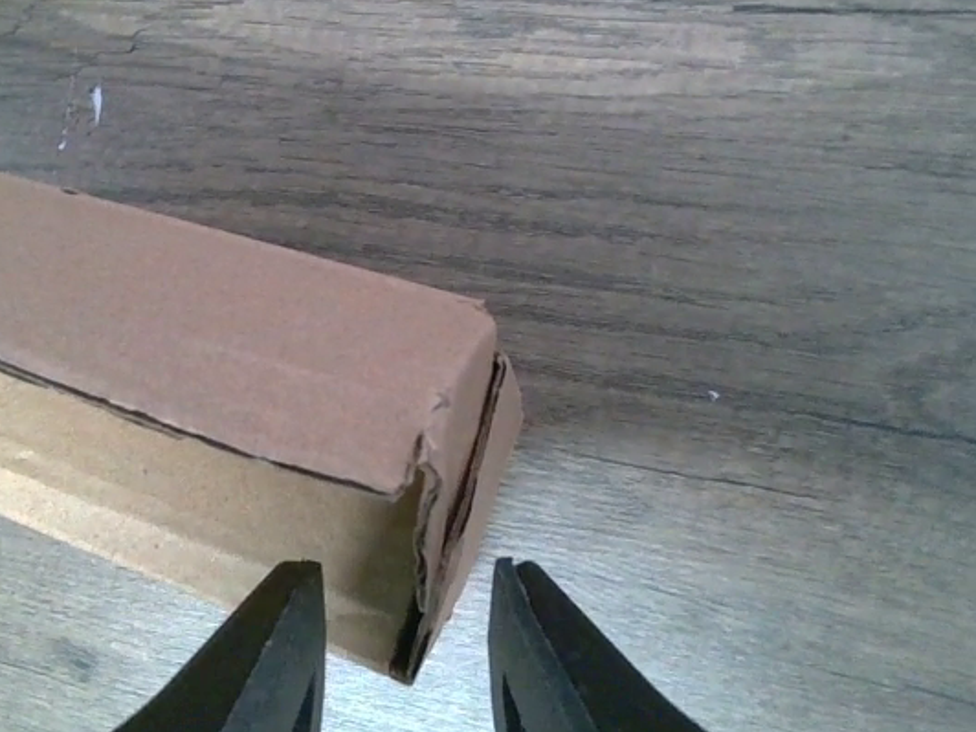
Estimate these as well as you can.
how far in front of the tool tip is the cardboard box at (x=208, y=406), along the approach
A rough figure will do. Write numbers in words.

Seven millimetres

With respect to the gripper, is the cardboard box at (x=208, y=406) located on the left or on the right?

Left

